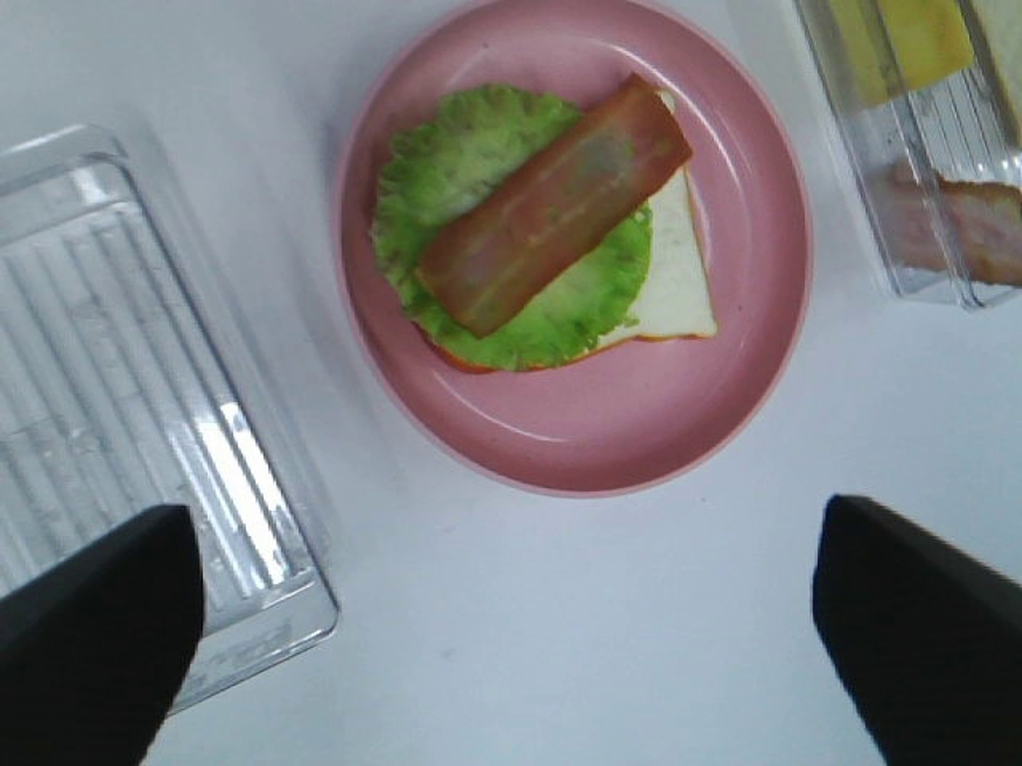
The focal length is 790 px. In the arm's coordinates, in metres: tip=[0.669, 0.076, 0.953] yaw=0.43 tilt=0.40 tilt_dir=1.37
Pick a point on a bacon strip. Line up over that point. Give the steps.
Bacon strip: at (554, 208)
Where the gripper would land: (369, 397)
Gap right in the image ~ 0.070 m
Gap up in the image ~ 0.081 m
Image right, in the arm's axes = (cos(yaw), sin(yaw)) = (cos(0.43), sin(0.43)) = (0.909, 0.417)
Image up, in the arm's axes = (-sin(yaw), cos(yaw)) = (-0.417, 0.909)
Move = gap right * image right + gap up * image up = 0.070 * (0.909, 0.417) + 0.081 * (-0.417, 0.909) = (0.030, 0.103) m
New position = tip + move = (0.669, 0.076) + (0.030, 0.103) = (0.699, 0.179) m
Length of the move = sqrt(0.030**2 + 0.103**2) = 0.107 m
Lined up already (within 0.02 m)? 0.107 >= 0.02, so no
